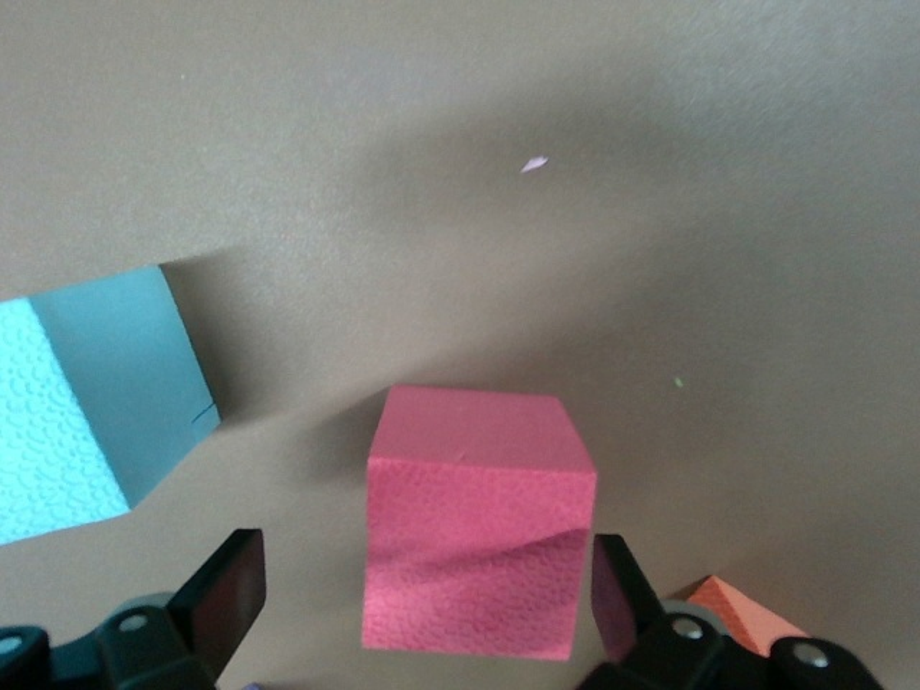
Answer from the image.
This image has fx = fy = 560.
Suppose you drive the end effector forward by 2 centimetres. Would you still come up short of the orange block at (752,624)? Yes
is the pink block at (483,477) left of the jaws No
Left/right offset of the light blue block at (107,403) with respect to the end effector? It's 3 inches left.
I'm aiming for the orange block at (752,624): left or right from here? right
